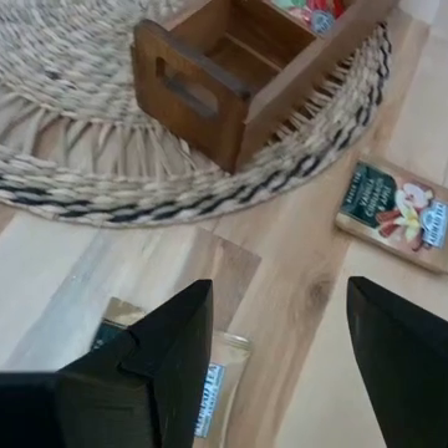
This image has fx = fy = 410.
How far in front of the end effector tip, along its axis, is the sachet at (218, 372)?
65 millimeters
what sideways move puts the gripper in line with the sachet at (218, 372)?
left: 24 millimeters
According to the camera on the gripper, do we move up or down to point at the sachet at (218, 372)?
down
